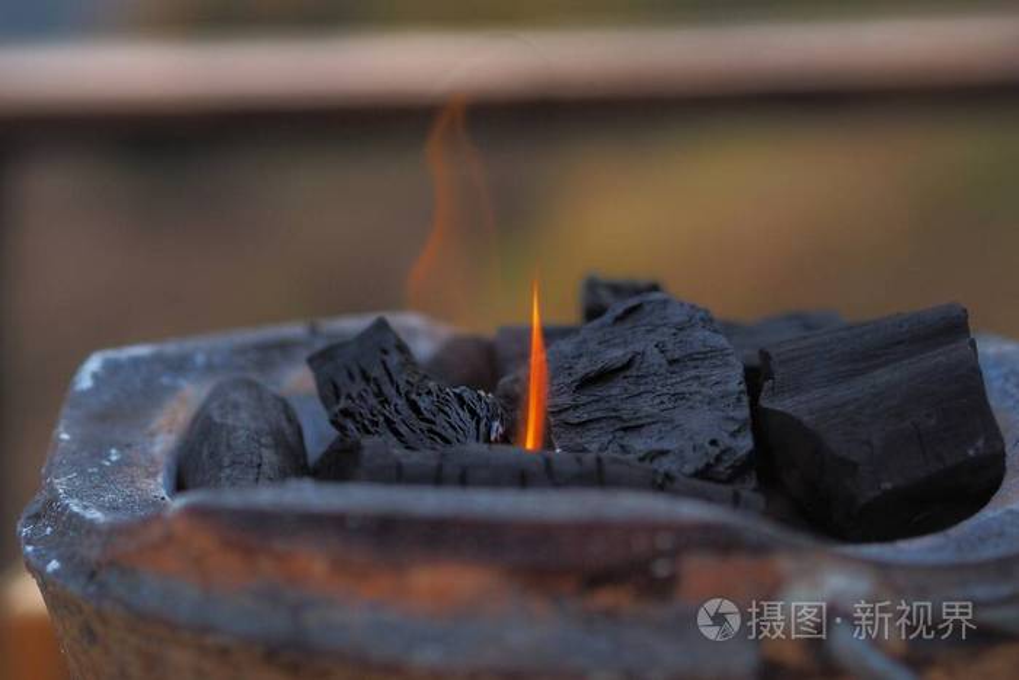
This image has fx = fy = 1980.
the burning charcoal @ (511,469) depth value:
53.4 centimeters
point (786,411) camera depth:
56.9 centimeters
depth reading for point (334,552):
50.5 centimeters
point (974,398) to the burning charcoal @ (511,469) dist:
13.5 centimeters
